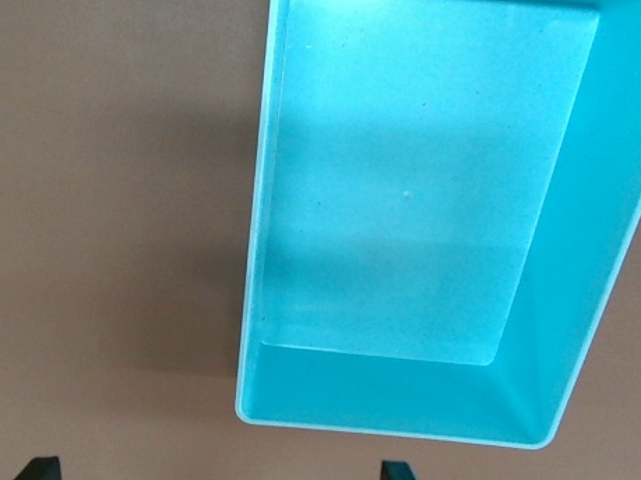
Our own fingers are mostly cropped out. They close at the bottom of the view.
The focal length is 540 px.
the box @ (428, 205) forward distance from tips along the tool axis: 281 millimetres.
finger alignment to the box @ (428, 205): Right 147 millimetres, up 86 millimetres.
